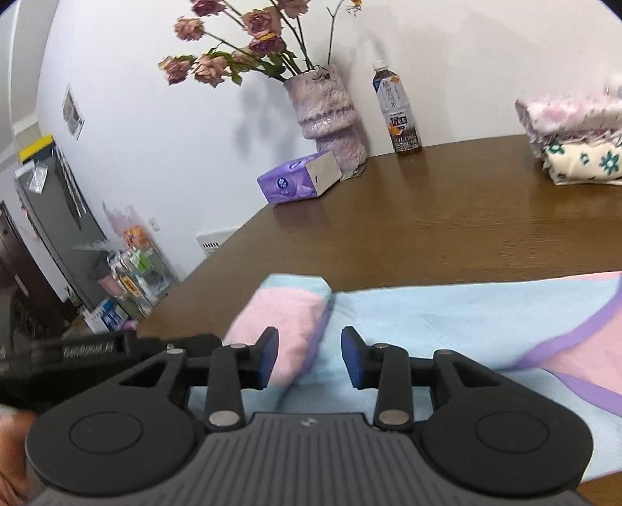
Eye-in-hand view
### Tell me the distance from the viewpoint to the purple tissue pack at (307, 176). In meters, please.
0.505 meters

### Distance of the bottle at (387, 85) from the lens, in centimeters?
48.6 centimeters

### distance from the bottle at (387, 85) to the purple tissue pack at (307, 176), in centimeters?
25.5 centimeters

